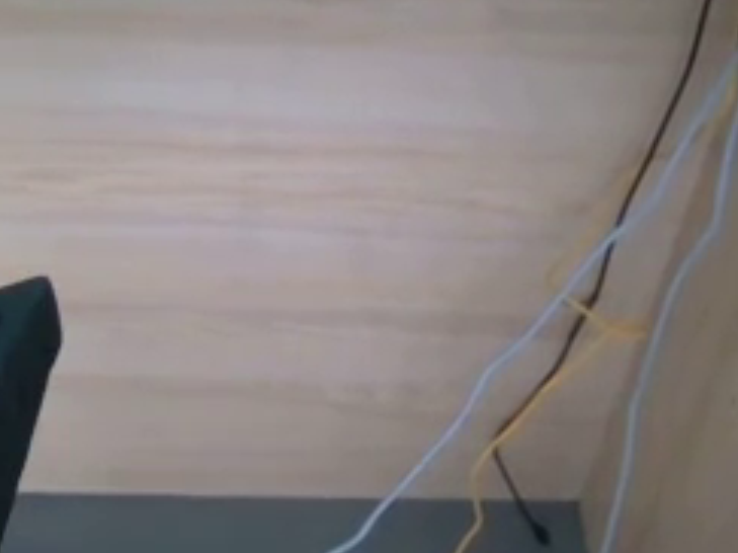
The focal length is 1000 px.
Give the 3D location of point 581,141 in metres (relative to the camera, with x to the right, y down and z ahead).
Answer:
(0.188, -0.114, 0.916)

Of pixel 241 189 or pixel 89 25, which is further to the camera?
pixel 241 189

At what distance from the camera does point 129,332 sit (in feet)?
3.49

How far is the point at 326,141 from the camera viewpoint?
2.995 ft

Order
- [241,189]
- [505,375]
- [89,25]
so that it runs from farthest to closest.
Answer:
[505,375]
[241,189]
[89,25]

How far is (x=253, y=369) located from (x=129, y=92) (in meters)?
0.35

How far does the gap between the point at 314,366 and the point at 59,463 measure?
13.51 inches

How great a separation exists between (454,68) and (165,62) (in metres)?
0.24

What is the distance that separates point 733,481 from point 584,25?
39.3 centimetres

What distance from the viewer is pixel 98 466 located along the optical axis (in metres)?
1.21

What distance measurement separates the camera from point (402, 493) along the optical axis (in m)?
1.24

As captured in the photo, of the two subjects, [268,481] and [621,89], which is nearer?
[621,89]

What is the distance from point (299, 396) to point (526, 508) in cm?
33.0

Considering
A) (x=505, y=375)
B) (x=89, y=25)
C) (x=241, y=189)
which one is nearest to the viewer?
(x=89, y=25)

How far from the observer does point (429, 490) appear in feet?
4.07

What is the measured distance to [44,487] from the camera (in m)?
1.24

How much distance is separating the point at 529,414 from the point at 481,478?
0.401 feet

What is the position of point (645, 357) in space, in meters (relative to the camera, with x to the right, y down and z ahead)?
(0.286, 0.087, 1.060)

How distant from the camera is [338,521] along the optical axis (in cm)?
122.4

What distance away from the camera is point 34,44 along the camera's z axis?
0.85m

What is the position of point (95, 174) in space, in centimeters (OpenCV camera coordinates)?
(-24.2, -8.7, 93.1)

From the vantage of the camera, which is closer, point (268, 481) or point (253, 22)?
point (253, 22)

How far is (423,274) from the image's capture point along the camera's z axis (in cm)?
101.8
